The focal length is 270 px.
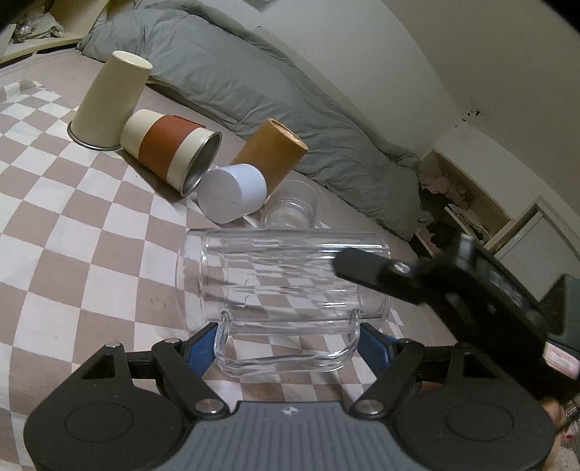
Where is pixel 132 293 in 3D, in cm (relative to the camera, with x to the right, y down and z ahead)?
(-11.3, 2.1, 17.1)

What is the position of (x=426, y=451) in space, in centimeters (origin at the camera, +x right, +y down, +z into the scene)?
(2.8, 3.9, 4.1)

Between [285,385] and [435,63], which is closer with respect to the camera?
[285,385]

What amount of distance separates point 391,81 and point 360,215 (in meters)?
0.855

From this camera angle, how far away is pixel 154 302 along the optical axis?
180 mm

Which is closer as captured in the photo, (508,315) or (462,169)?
(508,315)

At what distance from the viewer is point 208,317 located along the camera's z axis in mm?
136

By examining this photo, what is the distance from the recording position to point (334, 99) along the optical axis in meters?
1.209

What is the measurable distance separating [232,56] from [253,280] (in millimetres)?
1012

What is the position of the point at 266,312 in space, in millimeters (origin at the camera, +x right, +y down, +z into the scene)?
(-11, 24, 134)

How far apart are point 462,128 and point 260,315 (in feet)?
6.778

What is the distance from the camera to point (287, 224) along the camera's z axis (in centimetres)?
33.5

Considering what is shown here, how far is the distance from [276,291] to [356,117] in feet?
4.718

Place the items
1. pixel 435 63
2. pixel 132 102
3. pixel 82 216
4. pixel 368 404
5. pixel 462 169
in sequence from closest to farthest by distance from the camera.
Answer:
pixel 368 404 < pixel 82 216 < pixel 132 102 < pixel 435 63 < pixel 462 169

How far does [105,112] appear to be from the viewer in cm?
20.7

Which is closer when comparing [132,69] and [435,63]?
[132,69]

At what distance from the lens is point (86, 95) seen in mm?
192

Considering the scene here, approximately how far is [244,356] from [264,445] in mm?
161

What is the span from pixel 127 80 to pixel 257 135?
0.577ft

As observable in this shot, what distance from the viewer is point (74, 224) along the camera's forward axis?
16.2cm

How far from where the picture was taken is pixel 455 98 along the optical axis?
4.209 ft

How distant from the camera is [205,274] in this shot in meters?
0.131

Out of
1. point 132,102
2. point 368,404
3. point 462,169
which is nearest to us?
point 368,404
